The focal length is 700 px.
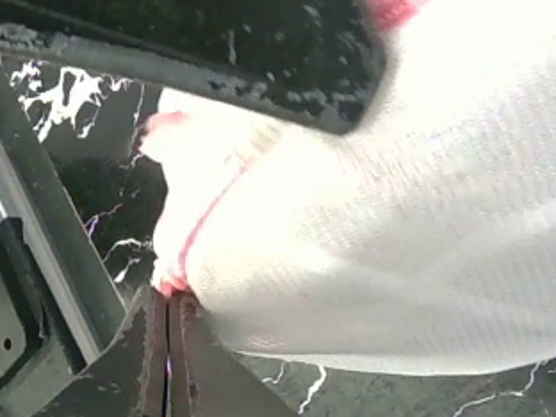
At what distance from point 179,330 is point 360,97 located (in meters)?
0.05

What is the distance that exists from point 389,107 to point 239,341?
2.09 inches

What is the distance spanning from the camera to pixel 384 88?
99 mm

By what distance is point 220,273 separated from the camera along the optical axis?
0.389 ft

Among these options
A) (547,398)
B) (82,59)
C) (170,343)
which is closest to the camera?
(82,59)

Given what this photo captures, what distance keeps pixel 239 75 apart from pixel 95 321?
24.6 centimetres

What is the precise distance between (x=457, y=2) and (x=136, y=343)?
66 millimetres

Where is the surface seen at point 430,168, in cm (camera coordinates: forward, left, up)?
(9.8, -2.0, 0.5)

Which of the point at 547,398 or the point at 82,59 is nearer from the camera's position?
the point at 82,59

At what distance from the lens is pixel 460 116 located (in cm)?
9.4

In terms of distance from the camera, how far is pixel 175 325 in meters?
0.12

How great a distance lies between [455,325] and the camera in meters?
0.12

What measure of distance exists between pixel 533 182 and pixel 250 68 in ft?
0.13

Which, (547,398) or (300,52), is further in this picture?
(547,398)

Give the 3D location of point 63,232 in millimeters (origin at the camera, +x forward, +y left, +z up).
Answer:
(330, 105, -12)

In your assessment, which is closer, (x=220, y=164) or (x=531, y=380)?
(x=220, y=164)

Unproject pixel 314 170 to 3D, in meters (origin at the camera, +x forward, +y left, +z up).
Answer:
(0.105, -0.005, 0.006)

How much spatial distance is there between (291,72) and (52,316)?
0.875 ft

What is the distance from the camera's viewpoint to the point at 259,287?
11.6 centimetres

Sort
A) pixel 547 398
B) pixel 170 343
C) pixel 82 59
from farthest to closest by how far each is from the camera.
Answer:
pixel 547 398 → pixel 170 343 → pixel 82 59

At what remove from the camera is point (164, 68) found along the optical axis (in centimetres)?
8.8

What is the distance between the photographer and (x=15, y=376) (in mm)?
337

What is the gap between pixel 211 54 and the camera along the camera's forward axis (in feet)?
0.29
